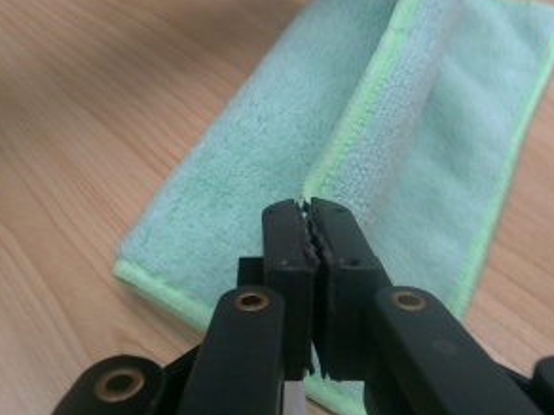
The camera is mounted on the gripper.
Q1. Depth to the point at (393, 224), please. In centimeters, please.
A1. Depth: 17.4 cm.

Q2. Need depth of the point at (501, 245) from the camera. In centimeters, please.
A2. About 16.8 cm from the camera.

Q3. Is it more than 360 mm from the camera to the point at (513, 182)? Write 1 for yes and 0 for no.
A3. 0

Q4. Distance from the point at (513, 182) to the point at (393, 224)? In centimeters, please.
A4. Looks like 5.8 cm.

